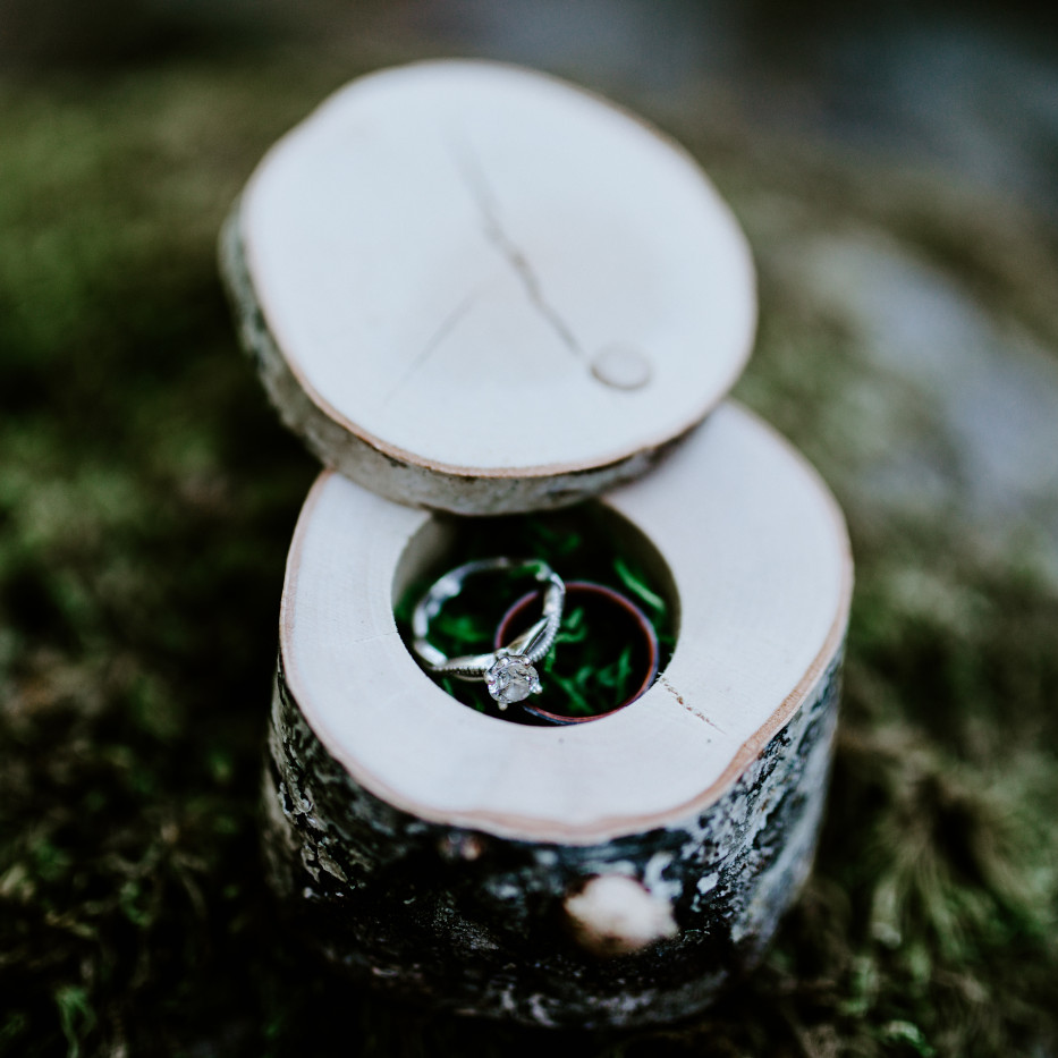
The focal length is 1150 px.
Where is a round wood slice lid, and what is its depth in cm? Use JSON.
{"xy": [488, 285], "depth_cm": 15.7}
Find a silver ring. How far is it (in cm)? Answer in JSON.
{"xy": [504, 660], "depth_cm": 13.3}
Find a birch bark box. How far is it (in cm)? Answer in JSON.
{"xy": [531, 396], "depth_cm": 14.6}
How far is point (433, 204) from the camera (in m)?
0.164
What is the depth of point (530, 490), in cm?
14.0
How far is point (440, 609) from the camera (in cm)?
15.1
